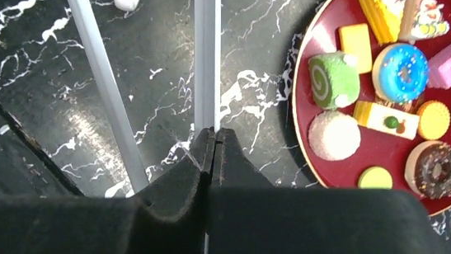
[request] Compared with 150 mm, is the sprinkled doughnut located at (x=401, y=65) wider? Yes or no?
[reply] No.
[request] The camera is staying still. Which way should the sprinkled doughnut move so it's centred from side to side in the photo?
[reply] Left.
